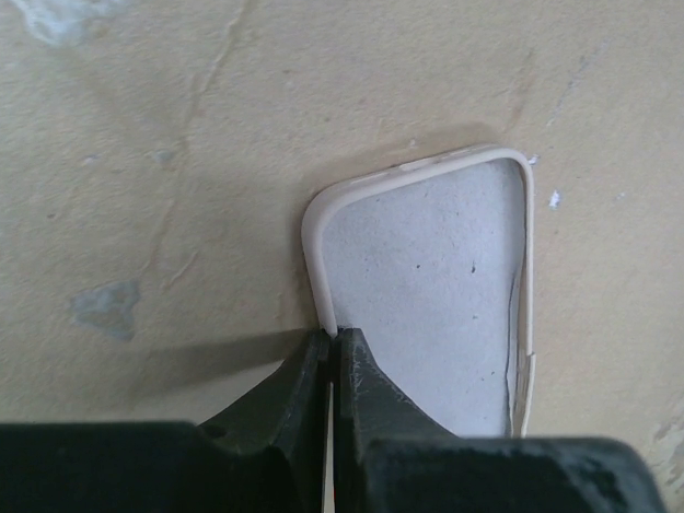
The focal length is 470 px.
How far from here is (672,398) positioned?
0.903 feet

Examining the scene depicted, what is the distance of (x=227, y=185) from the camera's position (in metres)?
0.122

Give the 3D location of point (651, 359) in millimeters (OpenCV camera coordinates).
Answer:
(169, 56, 247)

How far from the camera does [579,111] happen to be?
0.160m

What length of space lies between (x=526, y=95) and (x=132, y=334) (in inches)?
5.43

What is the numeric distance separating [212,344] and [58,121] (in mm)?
68

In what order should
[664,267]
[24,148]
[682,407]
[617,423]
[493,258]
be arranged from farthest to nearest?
1. [682,407]
2. [617,423]
3. [664,267]
4. [493,258]
5. [24,148]

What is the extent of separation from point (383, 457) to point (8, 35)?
10.8 centimetres

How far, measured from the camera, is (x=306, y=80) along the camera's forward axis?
0.120 m

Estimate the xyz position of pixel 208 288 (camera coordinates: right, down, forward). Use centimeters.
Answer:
(-3.6, 0.9, 13.0)

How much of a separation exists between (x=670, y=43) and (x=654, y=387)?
19.1cm

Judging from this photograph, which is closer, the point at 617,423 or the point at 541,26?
the point at 541,26

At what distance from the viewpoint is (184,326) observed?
0.132 meters

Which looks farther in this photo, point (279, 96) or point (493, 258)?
point (493, 258)

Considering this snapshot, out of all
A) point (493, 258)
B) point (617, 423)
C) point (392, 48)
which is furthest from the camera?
point (617, 423)

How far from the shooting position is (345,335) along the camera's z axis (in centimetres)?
13.8

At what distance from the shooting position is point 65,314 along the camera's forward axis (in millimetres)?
118

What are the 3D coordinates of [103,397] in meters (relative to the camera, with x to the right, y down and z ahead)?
(-0.065, 0.039, 0.130)

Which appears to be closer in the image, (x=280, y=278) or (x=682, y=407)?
(x=280, y=278)

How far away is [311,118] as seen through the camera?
12.4 cm

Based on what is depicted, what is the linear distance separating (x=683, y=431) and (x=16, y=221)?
0.380 metres

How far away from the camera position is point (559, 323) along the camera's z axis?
0.201 m
